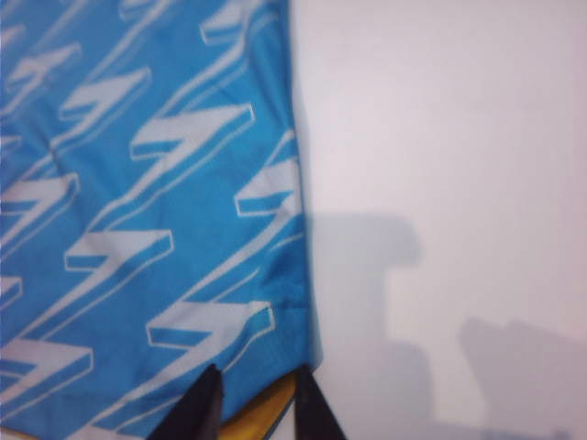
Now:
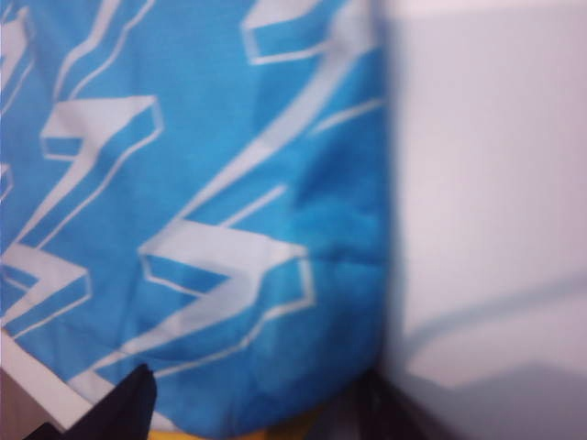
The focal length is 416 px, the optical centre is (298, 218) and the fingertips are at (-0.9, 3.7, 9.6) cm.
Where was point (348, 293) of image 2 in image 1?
[291, 322]
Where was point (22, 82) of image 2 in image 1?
[53, 219]
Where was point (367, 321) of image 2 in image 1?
[300, 336]
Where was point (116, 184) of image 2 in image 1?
[132, 285]
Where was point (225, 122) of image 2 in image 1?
[217, 244]
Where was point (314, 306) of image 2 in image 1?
[275, 329]
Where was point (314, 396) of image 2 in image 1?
[275, 374]
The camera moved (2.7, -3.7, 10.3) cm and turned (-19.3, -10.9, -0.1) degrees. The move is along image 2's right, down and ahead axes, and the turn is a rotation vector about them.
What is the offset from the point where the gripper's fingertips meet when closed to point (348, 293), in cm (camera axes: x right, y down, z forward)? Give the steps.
In image 1: (291, 322)
Lens distortion: small
Without the rotation = (291, 322) rotated by (19.3, 10.9, 0.1) degrees = (371, 180)
Parallax in y = 180 - 293 = -113 px
Pixels from centre = 180 - 218 = -38 px
Depth = (focal length · move down - pixels from centre · move ahead) / parallax = (416 · (-3.7) - (-38) · 10.3) / (-113) = (-1539.2 - (-391.4)) / (-113) = -1147.8 / (-113) = 10.2 cm
Right of the camera = (x - centre x) · depth / focal length = (348 - 298) · 10.2 / 416 = 1.2 cm
Down from the camera = (y - centre y) · depth / focal length = (293 - 218) · 10.2 / 416 = 1.8 cm
Offset = (right, down, depth) - fingertips = (1.2, 1.8, 10.2) - (-0.9, 3.7, 9.6) = (2.1, -1.9, 0.6) cm
Between the fingers? no
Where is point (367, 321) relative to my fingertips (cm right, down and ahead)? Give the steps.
In image 1: (300, 336)
Lens distortion: small
Without the rotation = (300, 336) rotated by (19.3, 10.9, 0.1) degrees = (379, 193)
Parallax in y = 193 - 321 = -128 px
Pixels from centre = 193 - 218 = -25 px
Depth = (focal length · move down - pixels from centre · move ahead) / parallax = (416 · (-3.7) - (-25) · 10.3) / (-128) = (-1539.2 - (-257.5)) / (-128) = -1281.7 / (-128) = 10.0 cm
Right of the camera = (x - centre x) · depth / focal length = (367 - 298) · 10.0 / 416 = 1.7 cm
Down from the camera = (y - centre y) · depth / focal length = (321 - 218) · 10.0 / 416 = 2.5 cm
Offset = (right, down, depth) - fingertips = (1.7, 2.5, 10.0) - (-0.9, 3.7, 9.6) = (2.6, -1.2, 0.4) cm
Between the fingers? maybe
